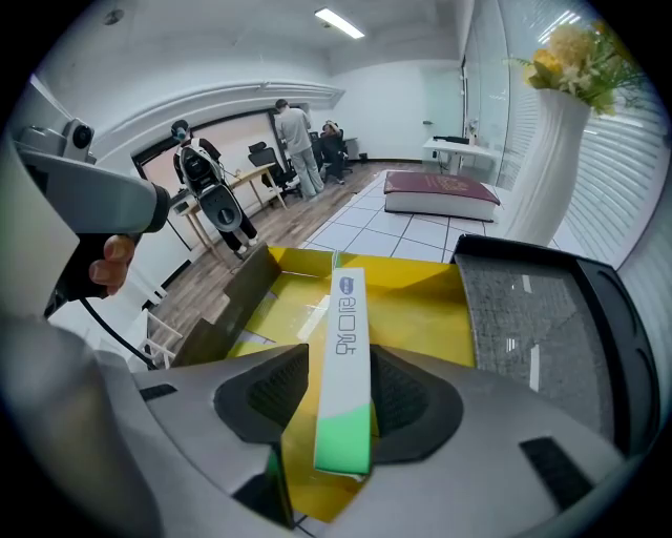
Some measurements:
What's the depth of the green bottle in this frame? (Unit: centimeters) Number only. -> no green bottle in view
What's the distance to the point at x=312, y=266 from the camera position? (Unit: centimeters) Number only. -> 19.0
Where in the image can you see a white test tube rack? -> no white test tube rack in this image
How much distance lies between the point at x=316, y=188 and the small package at pixel x=344, y=357, point to point? (Unit: centimeters) Number only. -> 296.1
